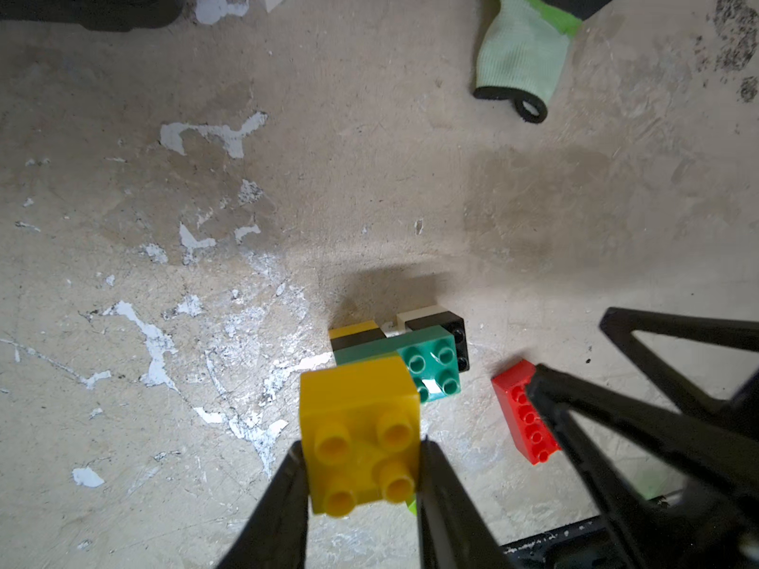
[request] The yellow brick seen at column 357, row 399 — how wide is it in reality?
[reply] About 31 mm, judging by the image.
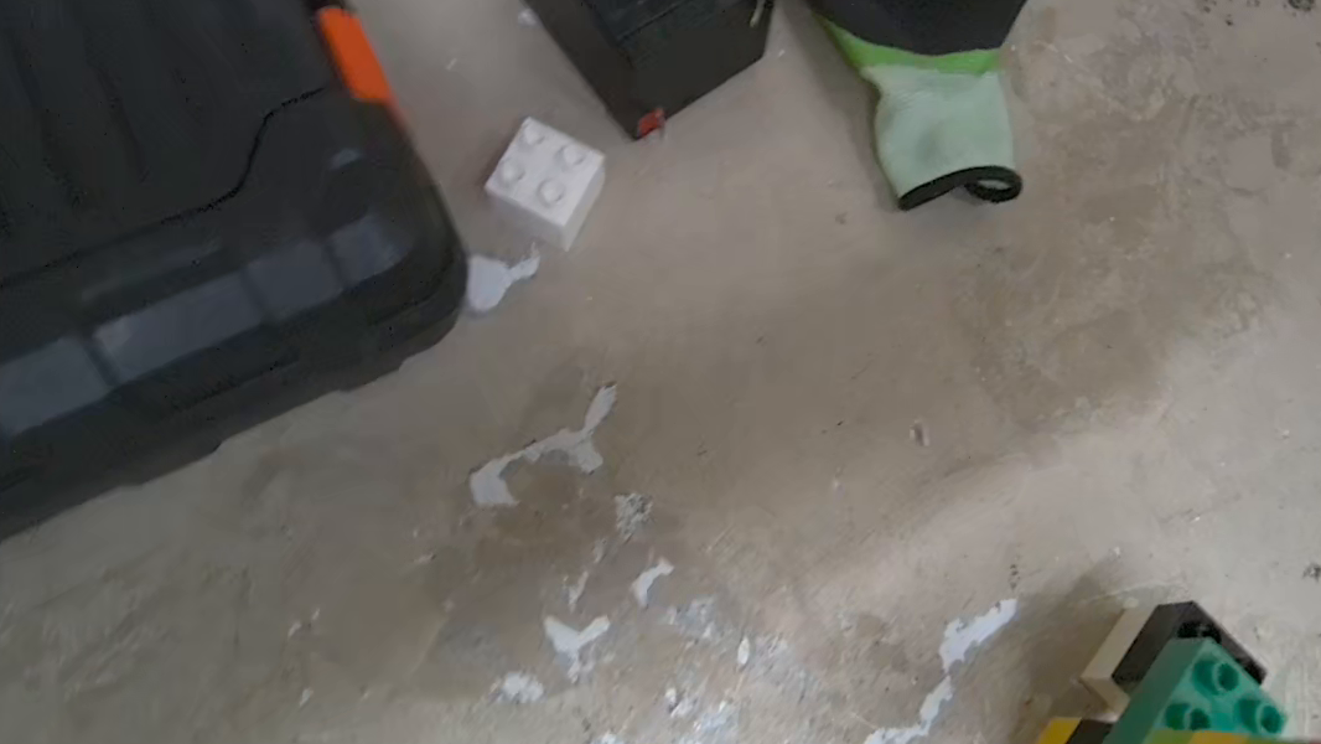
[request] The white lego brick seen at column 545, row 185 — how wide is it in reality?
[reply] About 35 mm, judging by the image.
